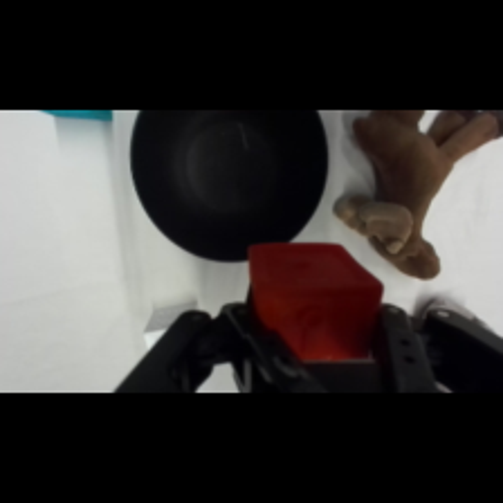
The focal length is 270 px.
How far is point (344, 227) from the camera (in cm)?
33.0
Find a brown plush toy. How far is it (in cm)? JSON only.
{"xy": [412, 167], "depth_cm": 26.6}
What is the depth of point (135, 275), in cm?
32.9
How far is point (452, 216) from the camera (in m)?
0.338
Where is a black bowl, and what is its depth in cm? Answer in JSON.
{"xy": [216, 185], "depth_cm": 30.6}
